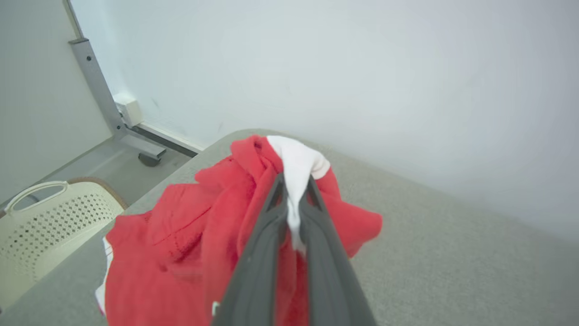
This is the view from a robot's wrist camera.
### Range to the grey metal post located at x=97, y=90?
approx. 617 millimetres

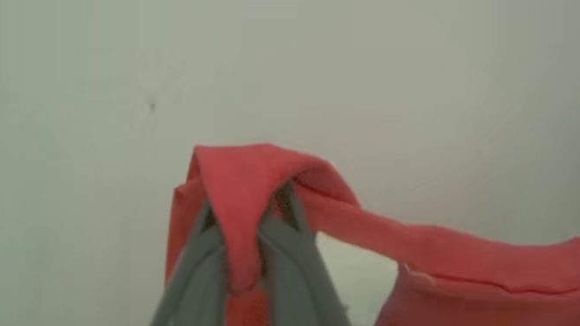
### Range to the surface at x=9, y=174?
approx. 262 millimetres

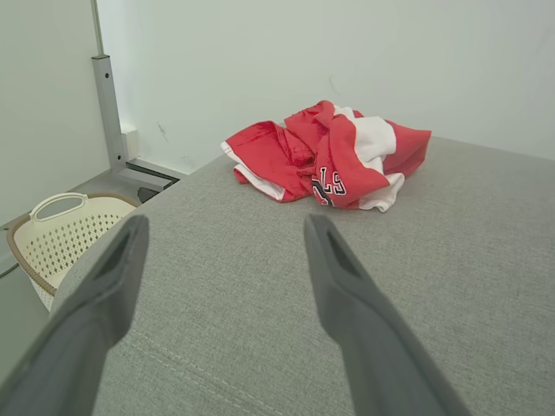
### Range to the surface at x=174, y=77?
approx. 937 millimetres

